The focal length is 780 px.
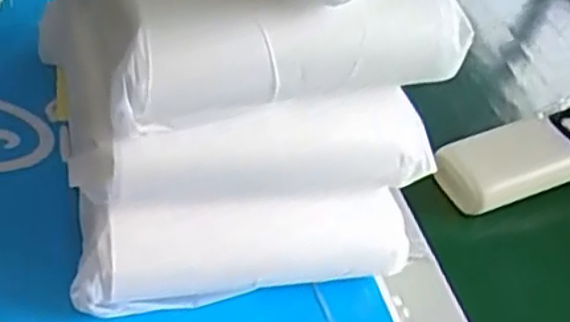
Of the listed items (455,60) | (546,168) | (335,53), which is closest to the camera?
(335,53)

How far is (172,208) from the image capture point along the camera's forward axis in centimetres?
33.3

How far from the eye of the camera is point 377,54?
1.051 ft

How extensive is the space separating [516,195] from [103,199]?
0.248 m

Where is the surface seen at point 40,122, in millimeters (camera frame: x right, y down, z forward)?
(-133, -21, 413)

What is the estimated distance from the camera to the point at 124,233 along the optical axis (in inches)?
12.94

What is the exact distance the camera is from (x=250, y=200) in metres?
0.345

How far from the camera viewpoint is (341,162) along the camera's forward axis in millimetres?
346

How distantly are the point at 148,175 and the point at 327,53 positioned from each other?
0.285ft

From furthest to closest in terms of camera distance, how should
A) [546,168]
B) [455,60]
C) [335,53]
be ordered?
[546,168], [455,60], [335,53]

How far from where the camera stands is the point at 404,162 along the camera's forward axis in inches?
13.87

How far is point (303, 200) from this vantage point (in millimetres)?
350

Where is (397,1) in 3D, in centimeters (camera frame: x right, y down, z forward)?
(4.2, -6.1, 30.9)

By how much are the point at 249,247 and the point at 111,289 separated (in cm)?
6.4

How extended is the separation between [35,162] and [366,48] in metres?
0.186

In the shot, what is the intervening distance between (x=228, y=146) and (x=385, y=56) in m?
0.073

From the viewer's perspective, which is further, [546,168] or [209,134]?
[546,168]

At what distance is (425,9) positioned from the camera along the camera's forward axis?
318 mm

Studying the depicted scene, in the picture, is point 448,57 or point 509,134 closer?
point 448,57

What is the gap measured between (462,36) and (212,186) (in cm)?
12.0

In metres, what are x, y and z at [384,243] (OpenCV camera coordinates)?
(0.044, 0.037, 0.366)

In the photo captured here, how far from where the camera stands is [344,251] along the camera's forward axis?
0.361m

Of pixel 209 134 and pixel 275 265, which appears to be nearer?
pixel 209 134
